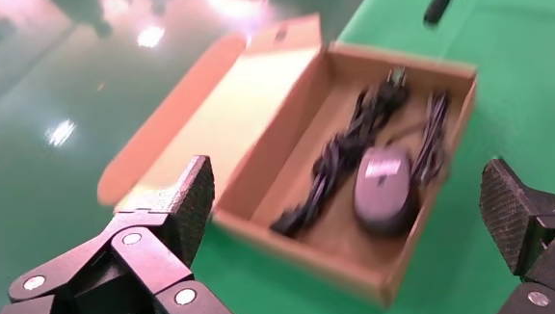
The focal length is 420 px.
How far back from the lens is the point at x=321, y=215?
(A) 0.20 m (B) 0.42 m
B
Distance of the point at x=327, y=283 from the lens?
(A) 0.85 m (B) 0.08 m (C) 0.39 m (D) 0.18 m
C
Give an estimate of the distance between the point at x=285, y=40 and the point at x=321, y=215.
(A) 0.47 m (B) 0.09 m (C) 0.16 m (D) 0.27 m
D
